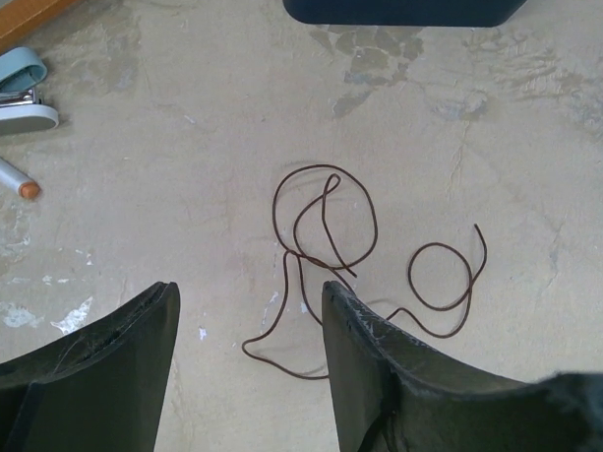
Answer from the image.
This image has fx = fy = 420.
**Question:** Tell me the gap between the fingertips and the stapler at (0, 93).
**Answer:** 24.6 cm

